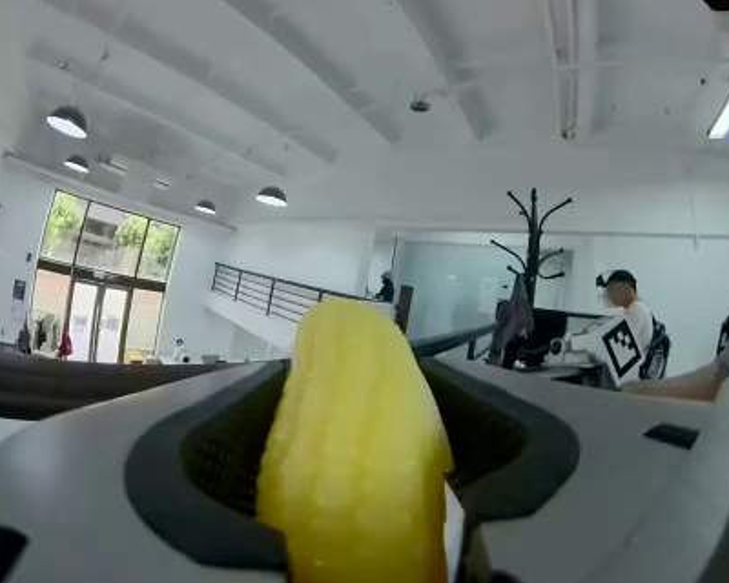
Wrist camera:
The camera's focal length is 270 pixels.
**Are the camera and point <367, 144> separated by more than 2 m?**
Yes.

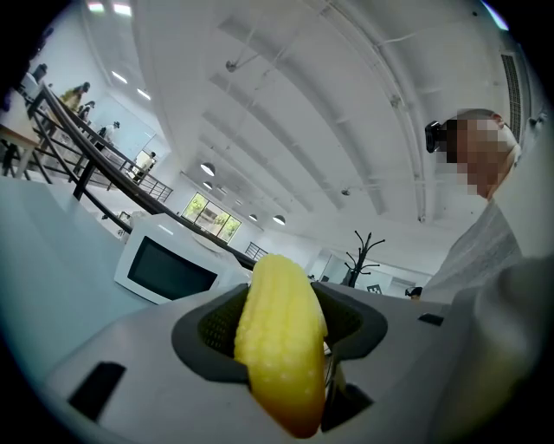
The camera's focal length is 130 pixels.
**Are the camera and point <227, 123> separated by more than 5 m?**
No.

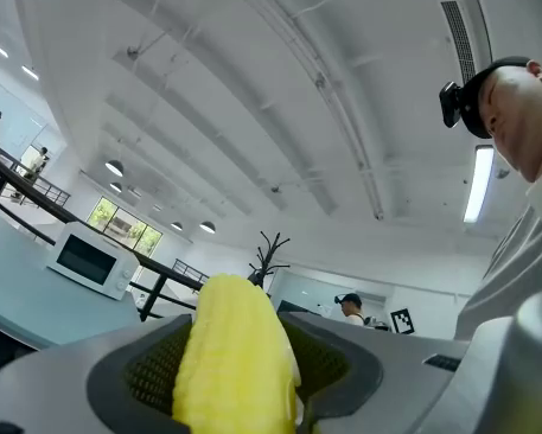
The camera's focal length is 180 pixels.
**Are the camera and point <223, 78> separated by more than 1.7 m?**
Yes.

